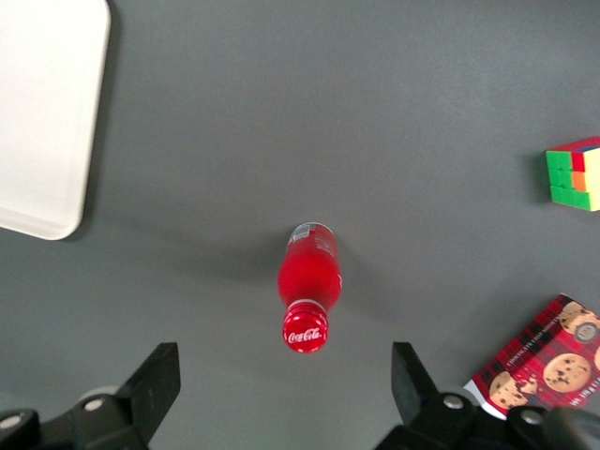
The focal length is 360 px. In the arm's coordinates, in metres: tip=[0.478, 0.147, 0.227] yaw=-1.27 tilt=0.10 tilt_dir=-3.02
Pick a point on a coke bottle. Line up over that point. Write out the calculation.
Coke bottle: at (309, 281)
Going straight down, the gripper lands at: (297, 243)
Gap right in the picture ≈ 0.012 m
Gap up in the picture ≈ -0.013 m
Picture right, in the arm's axes = (cos(yaw), sin(yaw)) = (cos(-1.27), sin(-1.27)) = (0.296, -0.955)
Picture up, in the arm's axes = (-sin(yaw), cos(yaw)) = (0.955, 0.296)
Move = gap right × picture right + gap up × picture up = 0.012 × (0.296, -0.955) + (-0.013) × (0.955, 0.296) = (-0.009, -0.015) m
Target = tip + move = (0.478, 0.147) + (-0.009, -0.015) = (0.469, 0.132) m
Length of the move = √((-0.009)² + (-0.015)²) = 0.017 m
Lined up already (within 0.02 m)? 0.017 < 0.02, so yes
